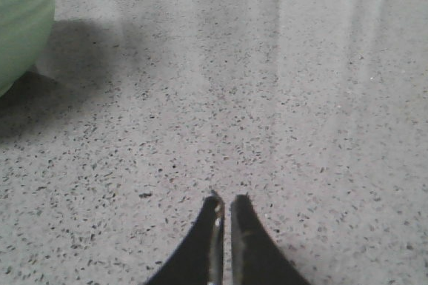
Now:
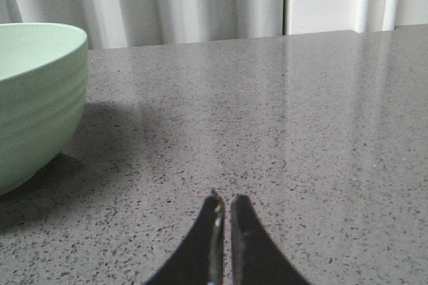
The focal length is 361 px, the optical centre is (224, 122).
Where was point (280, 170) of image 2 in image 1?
[271, 86]
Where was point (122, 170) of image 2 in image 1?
[101, 87]
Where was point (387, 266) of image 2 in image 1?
[381, 174]
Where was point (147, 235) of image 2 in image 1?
[129, 150]
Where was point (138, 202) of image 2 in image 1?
[120, 118]
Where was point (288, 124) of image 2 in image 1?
[281, 39]
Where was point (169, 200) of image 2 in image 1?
[152, 116]
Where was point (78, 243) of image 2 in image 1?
[55, 159]
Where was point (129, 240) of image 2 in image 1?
[111, 155]
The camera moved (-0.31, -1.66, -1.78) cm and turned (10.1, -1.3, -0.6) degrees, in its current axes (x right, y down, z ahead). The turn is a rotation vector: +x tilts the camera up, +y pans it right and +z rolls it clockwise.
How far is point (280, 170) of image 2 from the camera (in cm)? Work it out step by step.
Same point in image 1: (271, 86)
Lens distortion: small
Without the rotation = (271, 86) rotated by (-10.1, 1.3, 0.6) degrees = (279, 150)
Parallax in y = 150 - 170 = -20 px
Pixels from centre = 150 - 122 = 28 px
Depth = (focal length × move down - pixels from centre × move ahead) / parallax = (361 × (-1.66) - 28 × (-1.78)) / (-20) = (-599.26 - (-49.84)) / (-20) = -549.42 / (-20) = 27.5 cm
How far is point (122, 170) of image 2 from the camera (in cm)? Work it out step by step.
Same point in image 1: (101, 87)
Lens distortion: small
Without the rotation = (101, 87) rotated by (-10.1, 1.3, 0.6) degrees = (110, 150)
Parallax in y = 150 - 170 = -20 px
Pixels from centre = 150 - 122 = 28 px
Depth = (focal length × move down - pixels from centre × move ahead) / parallax = (361 × (-1.66) - 28 × (-1.78)) / (-20) = (-599.26 - (-49.84)) / (-20) = -549.42 / (-20) = 27.5 cm
